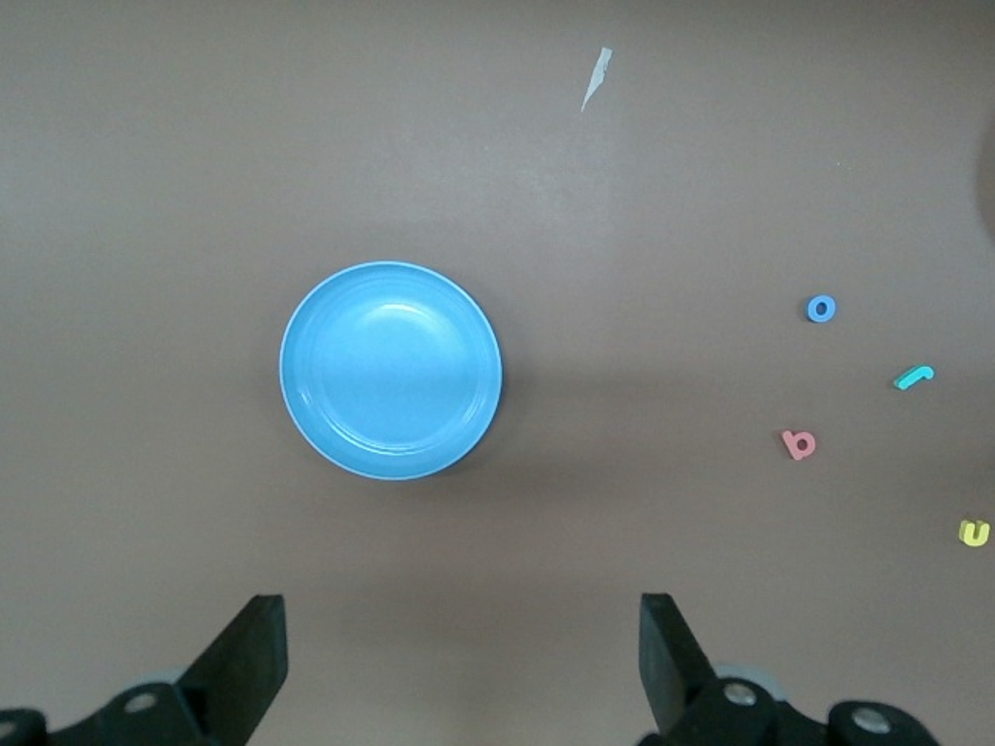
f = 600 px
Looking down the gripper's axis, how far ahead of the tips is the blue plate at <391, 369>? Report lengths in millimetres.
~391 millimetres

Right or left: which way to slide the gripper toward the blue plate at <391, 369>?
left

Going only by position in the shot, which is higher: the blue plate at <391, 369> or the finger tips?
the blue plate at <391, 369>

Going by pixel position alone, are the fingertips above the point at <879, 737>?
yes

